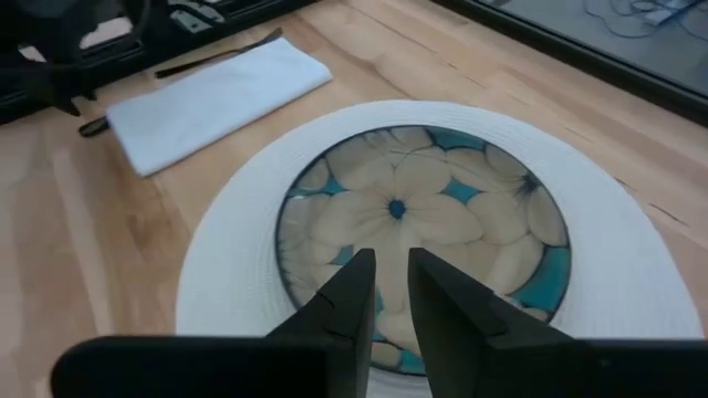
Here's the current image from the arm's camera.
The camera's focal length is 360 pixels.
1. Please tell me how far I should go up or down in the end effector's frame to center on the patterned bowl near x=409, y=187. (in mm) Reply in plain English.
Move the gripper 42 millimetres down.
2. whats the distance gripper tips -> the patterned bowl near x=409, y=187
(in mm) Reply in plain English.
The patterned bowl is 208 millimetres away.
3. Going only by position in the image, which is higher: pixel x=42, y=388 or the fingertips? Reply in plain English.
In the image, the fingertips appear higher than pixel x=42, y=388.
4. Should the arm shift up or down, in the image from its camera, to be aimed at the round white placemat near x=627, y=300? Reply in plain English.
Down, as the camera sees it.
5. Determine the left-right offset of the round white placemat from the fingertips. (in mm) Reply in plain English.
Best guess: 180 millimetres right.
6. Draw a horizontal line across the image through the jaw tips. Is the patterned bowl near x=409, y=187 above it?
Yes.
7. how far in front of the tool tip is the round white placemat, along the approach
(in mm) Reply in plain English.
Estimated 114 millimetres.
